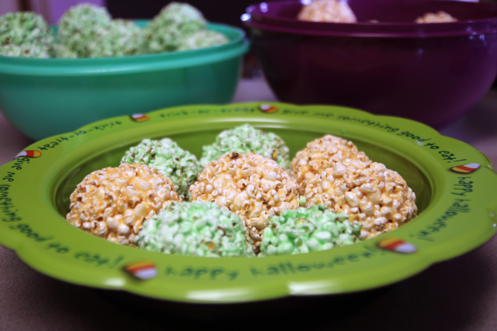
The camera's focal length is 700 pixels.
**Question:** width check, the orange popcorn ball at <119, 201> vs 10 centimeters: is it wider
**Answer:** No

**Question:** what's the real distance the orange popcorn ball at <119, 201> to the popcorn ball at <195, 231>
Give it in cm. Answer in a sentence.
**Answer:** The estimated distance from the popcorn ball at <195, 231> to the orange popcorn ball at <119, 201> is 7.2 centimeters.

